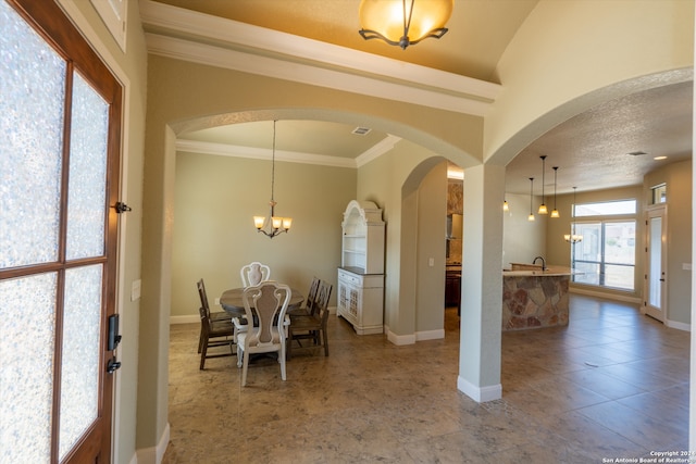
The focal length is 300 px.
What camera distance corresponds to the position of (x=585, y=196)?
9.24 metres

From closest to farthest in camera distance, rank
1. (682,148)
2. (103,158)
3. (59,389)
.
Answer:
(59,389) → (103,158) → (682,148)

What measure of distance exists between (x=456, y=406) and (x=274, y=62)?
3423 mm

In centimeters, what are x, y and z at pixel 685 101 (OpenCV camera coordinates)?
(366, -141, 323)

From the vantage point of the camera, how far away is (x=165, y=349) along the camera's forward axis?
2.21 m

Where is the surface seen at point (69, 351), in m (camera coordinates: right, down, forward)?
(-1.10, 0.47, 1.18)

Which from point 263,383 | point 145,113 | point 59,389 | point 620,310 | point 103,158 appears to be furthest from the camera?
point 620,310

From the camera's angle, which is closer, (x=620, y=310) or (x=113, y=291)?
(x=113, y=291)

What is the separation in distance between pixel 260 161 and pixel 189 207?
1.51m

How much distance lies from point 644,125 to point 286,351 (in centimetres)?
556

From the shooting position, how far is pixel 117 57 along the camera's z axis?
1.54 m

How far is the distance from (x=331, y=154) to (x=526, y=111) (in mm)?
3858

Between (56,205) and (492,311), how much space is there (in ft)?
10.8

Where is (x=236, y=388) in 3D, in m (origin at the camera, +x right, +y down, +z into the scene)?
(-1.17, 1.65, 3.14)

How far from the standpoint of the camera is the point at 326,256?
6.10 meters

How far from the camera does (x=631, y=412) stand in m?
2.82

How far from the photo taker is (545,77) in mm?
2414

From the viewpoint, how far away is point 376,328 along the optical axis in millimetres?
4945

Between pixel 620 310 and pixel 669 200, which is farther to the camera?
pixel 620 310

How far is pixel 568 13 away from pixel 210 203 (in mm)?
5350

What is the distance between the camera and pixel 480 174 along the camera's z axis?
304cm

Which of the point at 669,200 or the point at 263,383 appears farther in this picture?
the point at 669,200

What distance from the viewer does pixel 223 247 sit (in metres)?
5.48
